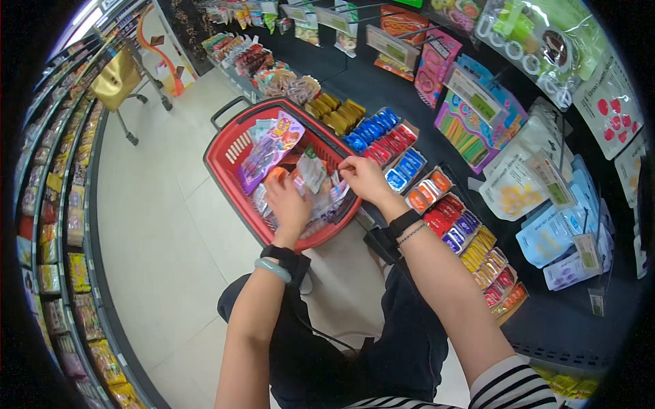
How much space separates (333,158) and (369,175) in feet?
0.81

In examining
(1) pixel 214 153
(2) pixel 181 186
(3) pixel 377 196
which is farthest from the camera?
(2) pixel 181 186

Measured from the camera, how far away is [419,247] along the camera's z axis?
0.30 metres

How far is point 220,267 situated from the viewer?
0.78m

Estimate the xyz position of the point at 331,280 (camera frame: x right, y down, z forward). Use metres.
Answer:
(-0.013, 0.281, 0.746)

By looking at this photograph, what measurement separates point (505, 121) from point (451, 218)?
310mm

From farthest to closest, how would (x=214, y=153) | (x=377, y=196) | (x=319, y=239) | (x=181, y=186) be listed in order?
(x=181, y=186), (x=214, y=153), (x=319, y=239), (x=377, y=196)

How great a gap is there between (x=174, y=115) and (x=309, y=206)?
1.38 meters

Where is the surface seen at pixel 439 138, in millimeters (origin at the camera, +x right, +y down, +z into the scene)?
(383, -241, 677)

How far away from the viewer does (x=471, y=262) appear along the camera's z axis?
1.596 feet

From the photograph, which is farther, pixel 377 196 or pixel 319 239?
pixel 319 239

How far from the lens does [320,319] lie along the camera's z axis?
2.207 feet

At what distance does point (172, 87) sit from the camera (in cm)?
102.9

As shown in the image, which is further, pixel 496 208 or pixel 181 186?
pixel 181 186

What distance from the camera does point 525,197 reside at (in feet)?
0.94

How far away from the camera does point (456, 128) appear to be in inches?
16.21

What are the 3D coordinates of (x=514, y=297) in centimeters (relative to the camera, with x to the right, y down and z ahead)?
(58.0, 30.0, 43.9)

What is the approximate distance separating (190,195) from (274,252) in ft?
2.89

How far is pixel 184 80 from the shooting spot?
103.2 cm

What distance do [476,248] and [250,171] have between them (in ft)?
2.36

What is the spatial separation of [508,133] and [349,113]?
1.519ft

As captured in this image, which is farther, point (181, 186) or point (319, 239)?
point (181, 186)

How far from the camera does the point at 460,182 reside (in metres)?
0.68
